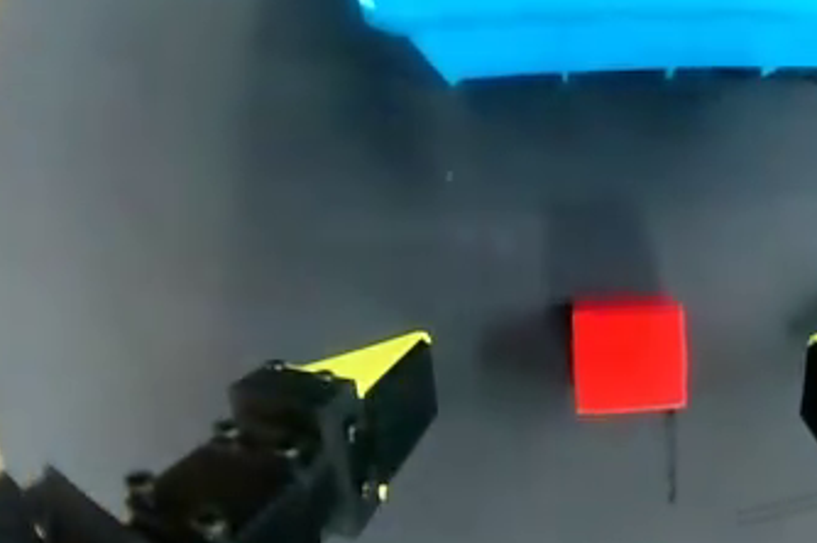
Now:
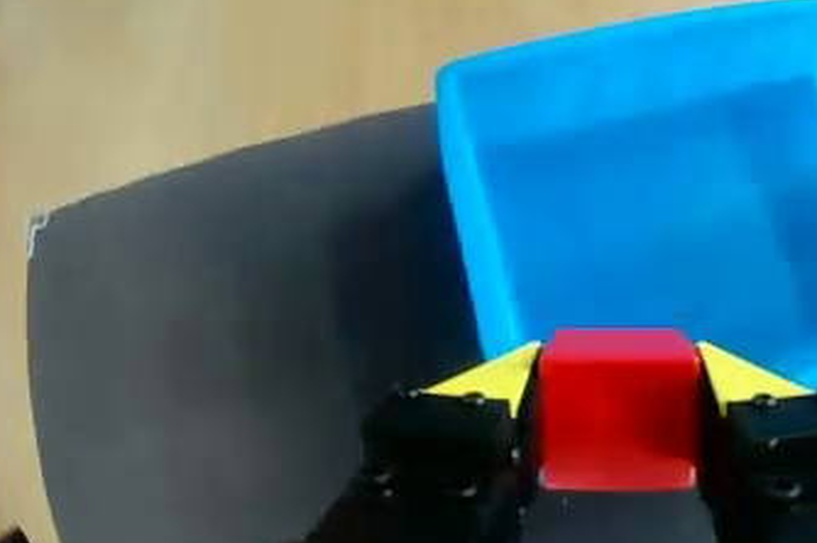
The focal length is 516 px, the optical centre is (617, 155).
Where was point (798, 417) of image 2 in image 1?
on the gripper
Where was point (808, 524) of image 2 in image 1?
on the gripper
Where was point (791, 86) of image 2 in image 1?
out of view
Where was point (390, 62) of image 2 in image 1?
out of view
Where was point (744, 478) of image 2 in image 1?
on the gripper
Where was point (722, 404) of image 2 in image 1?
on the gripper
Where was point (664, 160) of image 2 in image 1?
out of view
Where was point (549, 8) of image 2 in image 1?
out of view
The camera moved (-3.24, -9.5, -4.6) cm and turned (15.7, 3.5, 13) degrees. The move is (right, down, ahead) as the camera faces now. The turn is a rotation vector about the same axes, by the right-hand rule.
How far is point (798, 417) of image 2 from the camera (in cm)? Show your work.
Match in image 1: it moves with the camera, so can't triangulate
Depth ≈ 7.7 cm
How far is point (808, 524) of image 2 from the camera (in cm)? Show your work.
Match in image 1: it moves with the camera, so can't triangulate
Depth ≈ 5.5 cm
